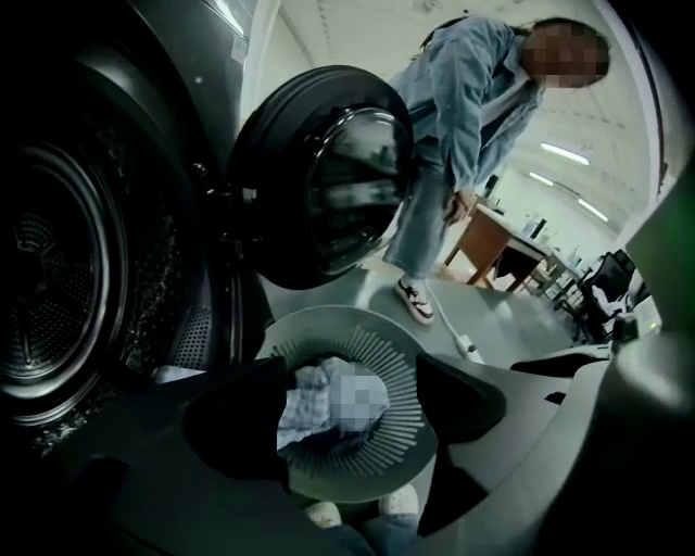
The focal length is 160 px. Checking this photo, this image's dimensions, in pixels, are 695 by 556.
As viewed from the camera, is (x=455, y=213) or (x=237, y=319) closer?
(x=237, y=319)

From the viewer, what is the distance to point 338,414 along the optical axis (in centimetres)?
29.1

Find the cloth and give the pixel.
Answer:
(311, 407)

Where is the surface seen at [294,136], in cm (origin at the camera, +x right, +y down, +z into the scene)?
(-6.4, -15.8, 14.5)

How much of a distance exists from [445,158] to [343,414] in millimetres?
650

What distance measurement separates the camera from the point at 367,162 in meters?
0.24

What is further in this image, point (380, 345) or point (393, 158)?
point (380, 345)

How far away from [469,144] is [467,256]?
1020 mm

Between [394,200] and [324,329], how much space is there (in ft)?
1.22

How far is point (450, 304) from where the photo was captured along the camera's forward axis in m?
0.82

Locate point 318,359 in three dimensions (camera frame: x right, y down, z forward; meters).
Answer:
(-0.099, 0.244, 0.451)

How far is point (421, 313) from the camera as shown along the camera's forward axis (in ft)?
2.20

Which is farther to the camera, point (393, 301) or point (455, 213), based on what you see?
point (393, 301)

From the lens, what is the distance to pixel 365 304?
715mm

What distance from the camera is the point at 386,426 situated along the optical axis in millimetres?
340

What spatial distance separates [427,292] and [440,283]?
16.0cm

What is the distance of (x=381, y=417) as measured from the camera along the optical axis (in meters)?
0.38

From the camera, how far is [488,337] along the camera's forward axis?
69.2cm
